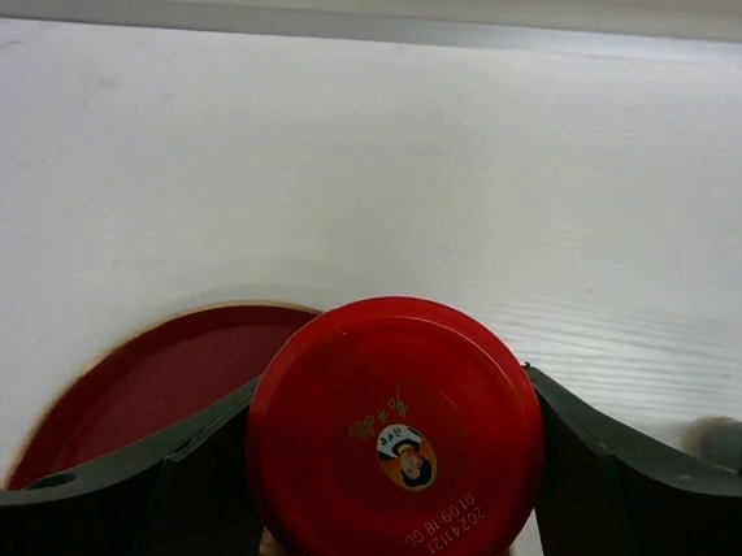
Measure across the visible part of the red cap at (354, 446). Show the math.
Actual span ≈ 6.3 cm
Endpoints: (248, 446), (542, 446)
Span in the image = 542 - 248 = 294 px
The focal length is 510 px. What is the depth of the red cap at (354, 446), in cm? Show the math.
Distance from the camera = focal length * actual span / span in the image = 510 * 6.3 / 294 = 10.9 cm
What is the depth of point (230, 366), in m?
0.323
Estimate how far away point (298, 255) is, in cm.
33.7
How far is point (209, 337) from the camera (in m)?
0.322
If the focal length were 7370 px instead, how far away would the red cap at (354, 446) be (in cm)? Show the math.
Distance from the camera = focal length * actual span / span in the image = 7370 * 6.3 / 294 = 157.9 cm
